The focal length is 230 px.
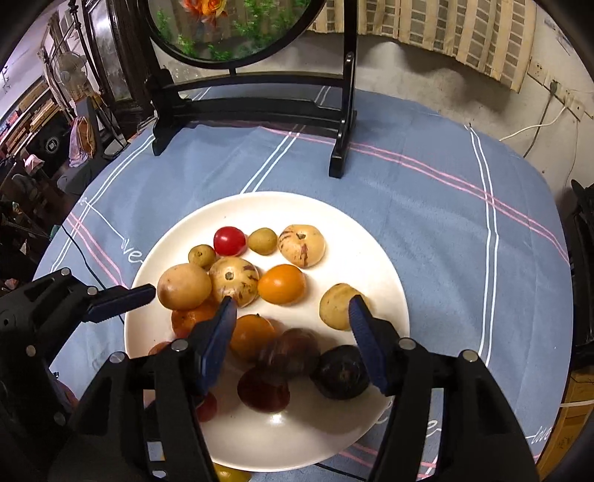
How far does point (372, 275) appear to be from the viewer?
183 mm

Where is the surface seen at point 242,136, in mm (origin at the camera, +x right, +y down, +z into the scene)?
(-83, -170, 334)

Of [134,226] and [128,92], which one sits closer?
[134,226]

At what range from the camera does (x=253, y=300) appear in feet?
0.655

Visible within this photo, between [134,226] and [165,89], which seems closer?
[134,226]

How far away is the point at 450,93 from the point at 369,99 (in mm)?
566

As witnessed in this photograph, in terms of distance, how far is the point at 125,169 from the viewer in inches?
13.23

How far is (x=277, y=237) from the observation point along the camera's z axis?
214 millimetres

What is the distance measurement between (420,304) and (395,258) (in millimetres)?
53

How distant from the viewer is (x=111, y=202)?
0.296 metres

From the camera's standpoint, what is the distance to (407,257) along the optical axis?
0.208 meters

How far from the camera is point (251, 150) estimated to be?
316mm

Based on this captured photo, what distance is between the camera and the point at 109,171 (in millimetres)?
334

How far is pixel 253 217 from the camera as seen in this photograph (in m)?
0.228

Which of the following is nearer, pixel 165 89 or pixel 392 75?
pixel 165 89

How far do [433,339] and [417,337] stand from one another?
17 millimetres

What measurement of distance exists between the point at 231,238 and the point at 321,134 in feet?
0.750

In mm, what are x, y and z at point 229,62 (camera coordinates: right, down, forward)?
(-93, -258, 243)

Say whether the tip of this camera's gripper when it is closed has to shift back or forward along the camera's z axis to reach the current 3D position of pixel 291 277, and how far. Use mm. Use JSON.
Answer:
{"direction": "forward", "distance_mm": 48}

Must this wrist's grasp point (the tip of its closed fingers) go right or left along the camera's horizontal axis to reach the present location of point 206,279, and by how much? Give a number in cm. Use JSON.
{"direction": "left", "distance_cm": 6.9}

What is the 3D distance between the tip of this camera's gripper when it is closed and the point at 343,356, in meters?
0.063

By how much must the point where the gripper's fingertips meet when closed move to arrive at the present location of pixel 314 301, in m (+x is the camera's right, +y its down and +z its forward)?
(0.017, 0.015, 0.065)

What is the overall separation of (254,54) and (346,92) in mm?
135

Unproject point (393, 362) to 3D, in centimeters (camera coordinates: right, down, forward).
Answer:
(3.6, 4.4, 6.9)

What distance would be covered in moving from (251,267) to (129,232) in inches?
8.18

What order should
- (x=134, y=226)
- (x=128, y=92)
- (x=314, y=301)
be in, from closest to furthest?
1. (x=314, y=301)
2. (x=134, y=226)
3. (x=128, y=92)

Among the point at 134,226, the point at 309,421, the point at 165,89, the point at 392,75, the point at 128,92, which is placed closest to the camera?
the point at 309,421
